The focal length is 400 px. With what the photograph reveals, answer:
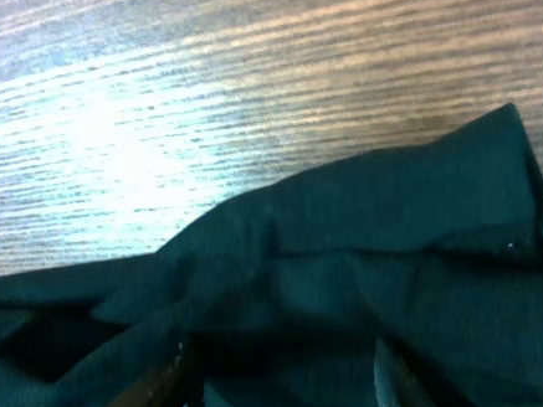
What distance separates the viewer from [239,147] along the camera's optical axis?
10.8 cm

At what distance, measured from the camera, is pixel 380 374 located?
8.9cm

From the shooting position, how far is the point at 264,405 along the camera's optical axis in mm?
112

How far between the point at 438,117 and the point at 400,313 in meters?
0.05

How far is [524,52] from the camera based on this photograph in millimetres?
82

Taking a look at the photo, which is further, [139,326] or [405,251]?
[139,326]

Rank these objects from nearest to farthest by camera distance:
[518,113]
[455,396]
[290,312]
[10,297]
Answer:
[455,396] < [518,113] < [290,312] < [10,297]

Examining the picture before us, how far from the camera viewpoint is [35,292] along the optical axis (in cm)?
13.7

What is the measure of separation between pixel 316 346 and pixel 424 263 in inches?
1.42

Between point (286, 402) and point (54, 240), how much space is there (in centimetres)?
8.9

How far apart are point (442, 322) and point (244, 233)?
53mm

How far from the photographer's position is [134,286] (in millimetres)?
122

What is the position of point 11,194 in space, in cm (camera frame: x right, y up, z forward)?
(-8.5, 0.3, 13.8)

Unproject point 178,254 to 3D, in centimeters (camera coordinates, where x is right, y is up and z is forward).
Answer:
(-2.6, -1.5, 11.5)

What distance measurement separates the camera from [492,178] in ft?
0.28

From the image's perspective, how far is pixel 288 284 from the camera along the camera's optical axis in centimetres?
10.3

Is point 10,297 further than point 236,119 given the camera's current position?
Yes

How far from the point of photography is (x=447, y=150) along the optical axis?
0.09m

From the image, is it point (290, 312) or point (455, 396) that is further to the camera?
point (290, 312)

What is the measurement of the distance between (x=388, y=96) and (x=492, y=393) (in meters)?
0.07

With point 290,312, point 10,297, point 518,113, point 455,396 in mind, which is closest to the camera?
point 455,396

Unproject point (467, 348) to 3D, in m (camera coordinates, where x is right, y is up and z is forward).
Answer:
(0.046, -0.034, 0.090)
